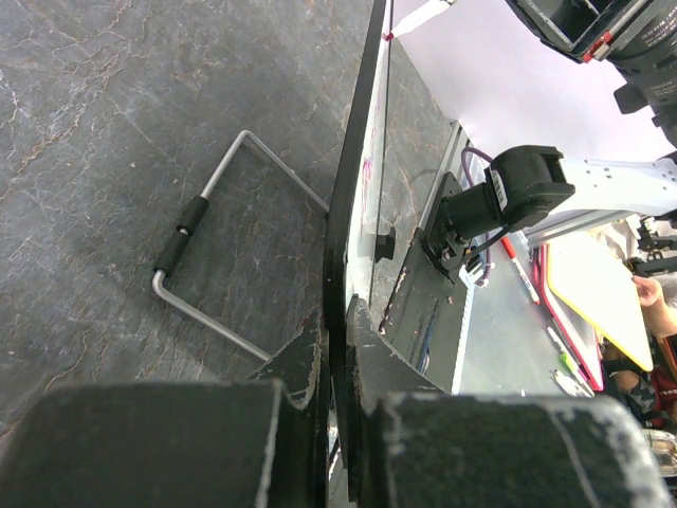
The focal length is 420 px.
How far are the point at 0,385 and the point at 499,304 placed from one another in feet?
1.926

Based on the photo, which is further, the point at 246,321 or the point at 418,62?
the point at 418,62

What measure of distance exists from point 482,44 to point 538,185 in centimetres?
37.3

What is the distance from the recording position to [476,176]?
2.465 feet

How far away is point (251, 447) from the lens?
0.028m

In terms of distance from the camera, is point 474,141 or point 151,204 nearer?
point 151,204

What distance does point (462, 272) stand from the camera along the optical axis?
546mm

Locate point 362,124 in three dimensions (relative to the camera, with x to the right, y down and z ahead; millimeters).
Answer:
(5, -39, 123)

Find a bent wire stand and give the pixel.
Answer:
(201,212)

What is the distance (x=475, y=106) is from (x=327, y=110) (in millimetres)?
436

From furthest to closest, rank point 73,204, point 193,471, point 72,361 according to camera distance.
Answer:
point 73,204, point 72,361, point 193,471

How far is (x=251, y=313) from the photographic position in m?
0.266

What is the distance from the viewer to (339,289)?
0.103m

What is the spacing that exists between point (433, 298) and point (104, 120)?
0.349 metres

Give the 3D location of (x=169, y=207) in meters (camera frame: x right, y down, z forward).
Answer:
(-0.105, -0.028, 0.247)

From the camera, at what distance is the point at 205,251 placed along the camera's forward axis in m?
0.255

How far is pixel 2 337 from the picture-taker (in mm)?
168

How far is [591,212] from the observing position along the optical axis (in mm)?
814
